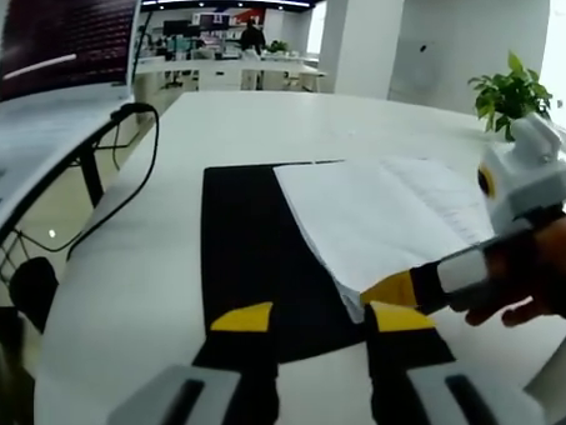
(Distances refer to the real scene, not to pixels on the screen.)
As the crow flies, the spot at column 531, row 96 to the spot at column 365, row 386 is 106.4 cm.
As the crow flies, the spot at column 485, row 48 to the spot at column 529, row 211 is 314.0 cm.
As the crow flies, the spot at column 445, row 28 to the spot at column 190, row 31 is 468.4 cm.
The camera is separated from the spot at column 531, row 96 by 55.4 cm.
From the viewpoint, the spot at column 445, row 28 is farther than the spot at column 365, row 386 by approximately 205.5 cm.
